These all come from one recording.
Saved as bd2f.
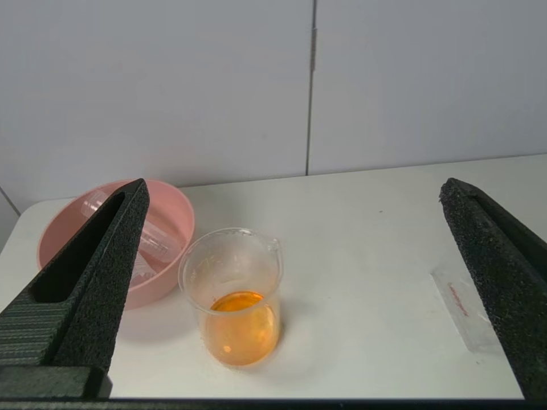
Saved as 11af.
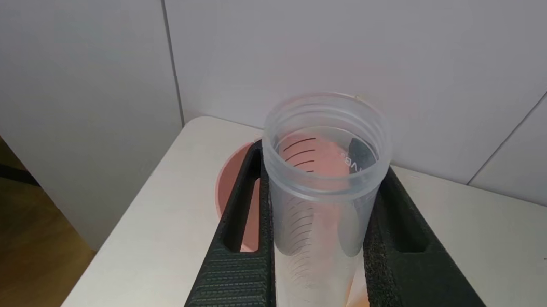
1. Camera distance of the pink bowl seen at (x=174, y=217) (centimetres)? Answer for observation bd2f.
The pink bowl seen at (x=174, y=217) sits about 41 cm away.
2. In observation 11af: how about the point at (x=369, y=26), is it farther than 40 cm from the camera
Nope.
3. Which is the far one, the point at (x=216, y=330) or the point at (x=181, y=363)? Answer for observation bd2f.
The point at (x=181, y=363) is the more distant one.
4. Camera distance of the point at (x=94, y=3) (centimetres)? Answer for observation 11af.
It's 38 cm away.
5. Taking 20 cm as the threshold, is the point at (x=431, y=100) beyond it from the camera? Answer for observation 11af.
Yep.
